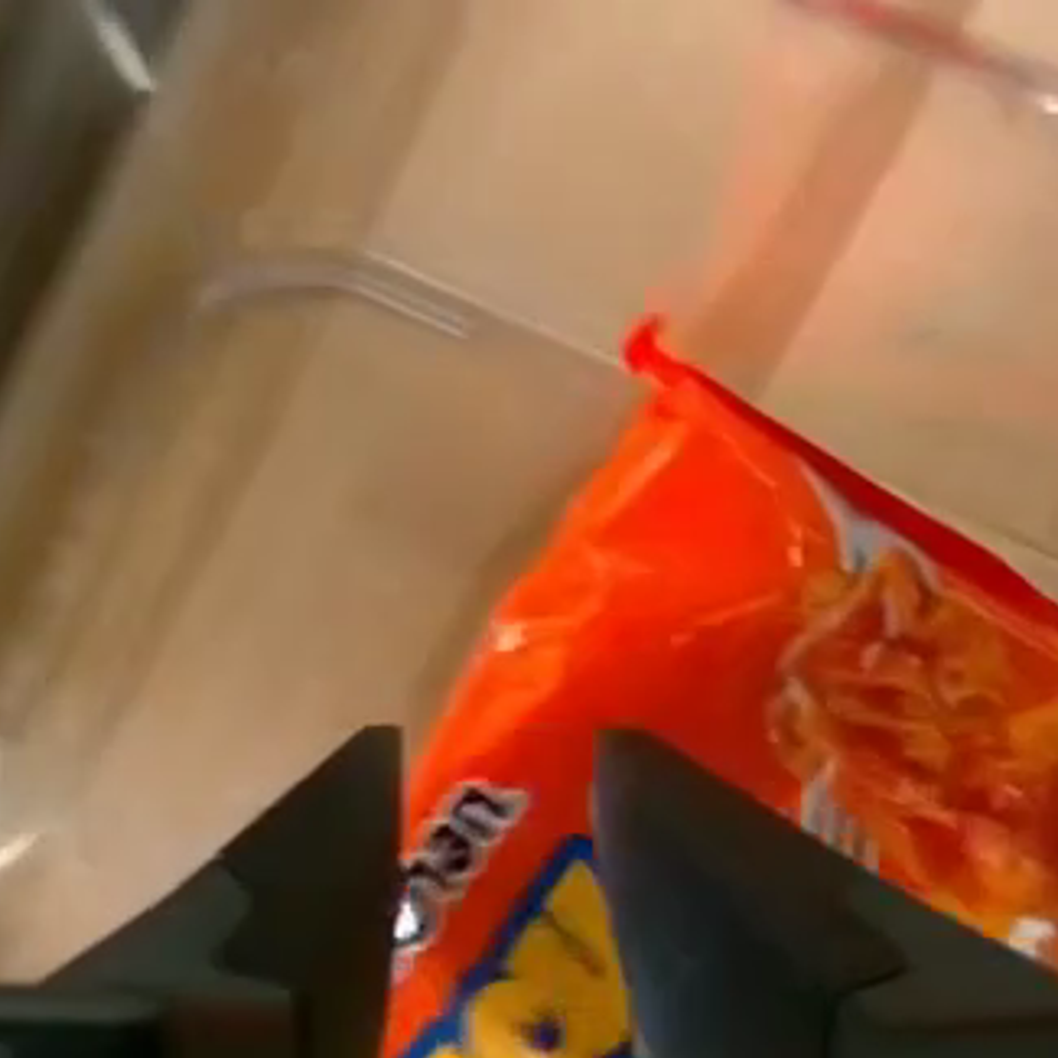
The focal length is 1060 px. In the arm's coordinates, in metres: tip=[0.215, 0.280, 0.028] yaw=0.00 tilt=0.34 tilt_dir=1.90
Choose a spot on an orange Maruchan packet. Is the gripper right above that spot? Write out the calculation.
Orange Maruchan packet: pixel (932, 734)
Spot straight below the gripper: (514, 779)
Offset right in the picture ~ 0.043 m
Offset up in the picture ~ 0.004 m
Picture right, in the arm's axes = (cos(yaw), sin(yaw)) = (cos(0.00), sin(0.00)) = (1.000, 0.000)
Picture up, in the arm's axes = (-sin(yaw), cos(yaw)) = (0.000, 1.000)
Move = offset right * picture right + offset up * picture up = 0.043 * (1.000, 0.000) + 0.004 * (0.000, 1.000) = (0.043, 0.004) m
Goal = tip + move = (0.215, 0.280) + (0.043, 0.004) = (0.258, 0.284) m
Length of the move = sqrt(0.043**2 + 0.004**2) = 0.043 m
Lined up (within 0.02 m)? 0.043 >= 0.02, so no
